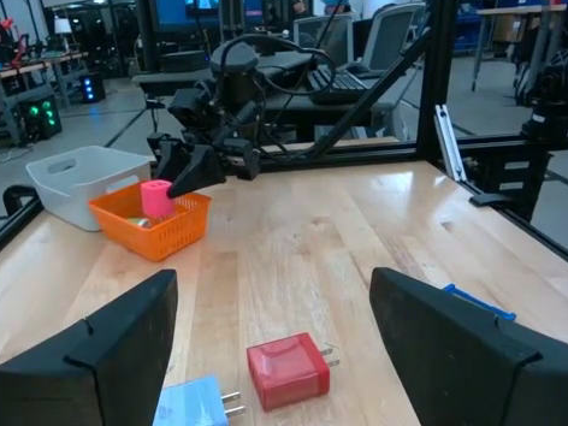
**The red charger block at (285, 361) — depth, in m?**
It's 0.305 m away.

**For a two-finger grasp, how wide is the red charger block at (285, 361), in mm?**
57 mm wide.

